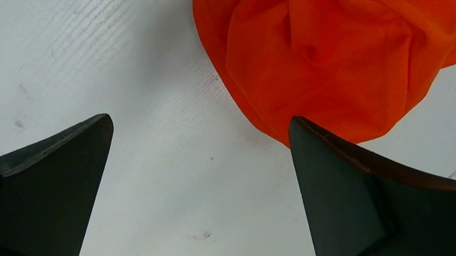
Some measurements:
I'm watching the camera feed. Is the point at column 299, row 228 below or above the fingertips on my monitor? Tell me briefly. The point at column 299, row 228 appears below the fingertips in the frame.
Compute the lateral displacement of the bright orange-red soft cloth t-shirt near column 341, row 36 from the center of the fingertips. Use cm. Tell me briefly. Close to 8.4 cm right.
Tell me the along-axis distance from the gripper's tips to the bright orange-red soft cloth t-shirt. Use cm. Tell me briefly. 6.0 cm forward.
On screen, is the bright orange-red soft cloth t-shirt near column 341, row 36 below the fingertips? No.
